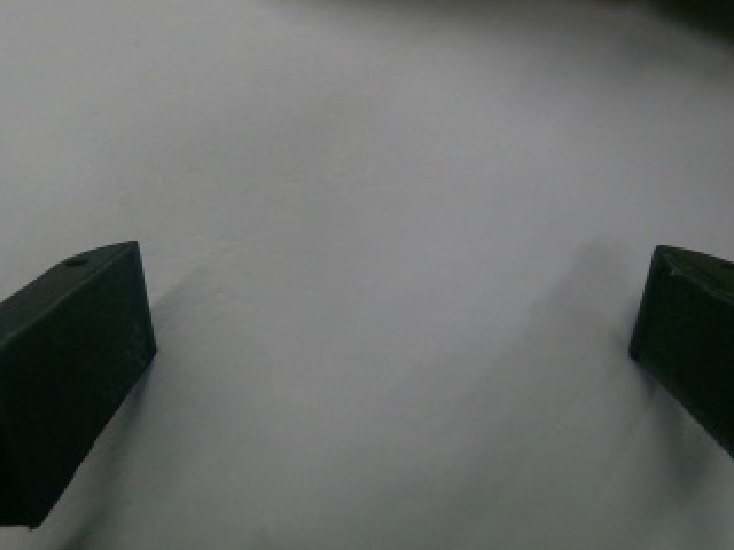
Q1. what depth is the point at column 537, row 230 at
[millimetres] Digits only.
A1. 110

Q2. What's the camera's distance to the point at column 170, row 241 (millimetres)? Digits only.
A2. 106

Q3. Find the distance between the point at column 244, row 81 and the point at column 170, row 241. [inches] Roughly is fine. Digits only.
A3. 2

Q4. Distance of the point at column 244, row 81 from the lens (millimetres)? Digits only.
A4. 124

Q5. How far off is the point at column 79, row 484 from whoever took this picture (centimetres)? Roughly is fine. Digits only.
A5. 9

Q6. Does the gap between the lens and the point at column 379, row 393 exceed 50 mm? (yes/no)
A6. yes

